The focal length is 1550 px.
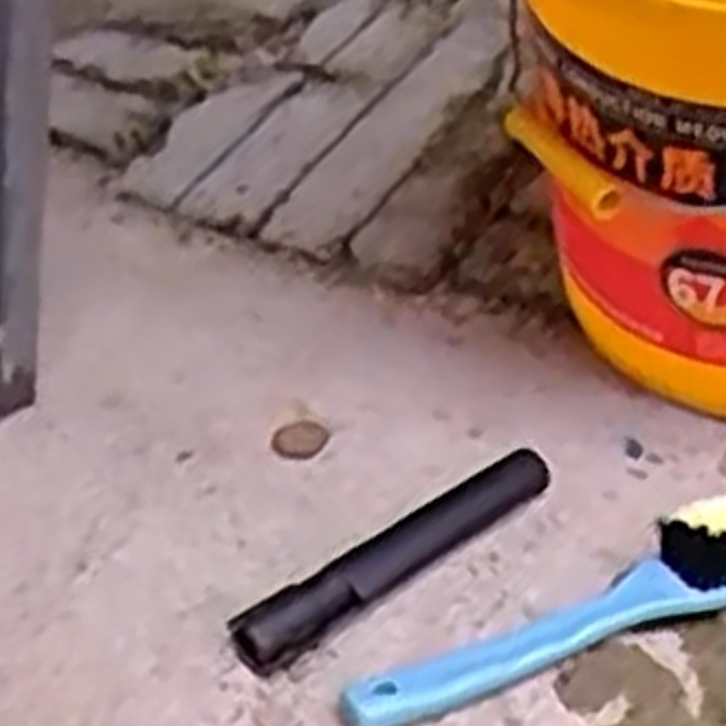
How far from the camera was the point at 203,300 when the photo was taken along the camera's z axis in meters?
0.83

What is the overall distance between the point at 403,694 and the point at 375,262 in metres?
0.31

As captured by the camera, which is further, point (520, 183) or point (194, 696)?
point (520, 183)

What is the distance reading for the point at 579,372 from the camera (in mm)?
761

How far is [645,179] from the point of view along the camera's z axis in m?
0.64

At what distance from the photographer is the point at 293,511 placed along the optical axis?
2.207ft

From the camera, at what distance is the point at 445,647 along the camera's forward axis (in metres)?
0.61

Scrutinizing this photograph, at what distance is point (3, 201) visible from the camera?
2.302ft

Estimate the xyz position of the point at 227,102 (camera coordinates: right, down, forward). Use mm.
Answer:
(-81, -158, 960)

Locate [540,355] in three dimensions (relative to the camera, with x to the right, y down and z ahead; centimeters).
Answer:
(8.9, -0.4, 77.1)

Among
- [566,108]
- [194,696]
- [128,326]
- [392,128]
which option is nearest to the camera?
[194,696]

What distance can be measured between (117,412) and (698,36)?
12.68 inches

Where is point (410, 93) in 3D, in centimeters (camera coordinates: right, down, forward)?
(2.9, -16.3, 94.6)

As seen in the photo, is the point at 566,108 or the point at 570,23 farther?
the point at 566,108

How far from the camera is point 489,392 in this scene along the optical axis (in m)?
0.74

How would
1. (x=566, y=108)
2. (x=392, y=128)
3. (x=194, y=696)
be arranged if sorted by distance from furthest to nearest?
(x=392, y=128) > (x=566, y=108) > (x=194, y=696)

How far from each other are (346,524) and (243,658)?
8.7cm

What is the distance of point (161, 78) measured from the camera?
984 mm

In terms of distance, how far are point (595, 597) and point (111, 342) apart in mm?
295

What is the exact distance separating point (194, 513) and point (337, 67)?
396mm

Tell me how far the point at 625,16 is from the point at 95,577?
0.31 m

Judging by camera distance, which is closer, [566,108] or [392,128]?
[566,108]

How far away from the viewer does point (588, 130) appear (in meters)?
0.65
